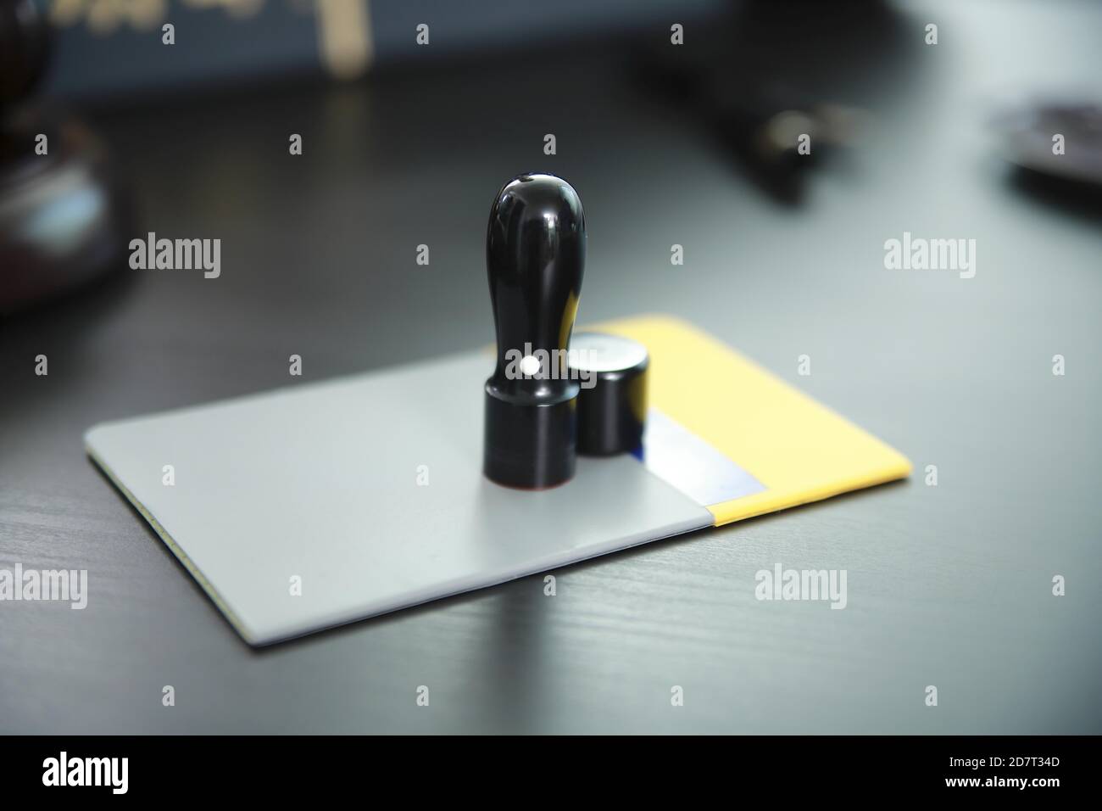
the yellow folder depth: 49.0 centimeters
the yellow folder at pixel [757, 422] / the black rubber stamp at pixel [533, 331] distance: 7.8 centimeters
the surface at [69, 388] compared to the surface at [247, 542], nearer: The surface at [247, 542]
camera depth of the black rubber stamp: 44.1 centimeters
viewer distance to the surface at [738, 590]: 42.1 centimeters
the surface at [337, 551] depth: 42.5 centimeters
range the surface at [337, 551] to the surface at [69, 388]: 12.3 centimeters
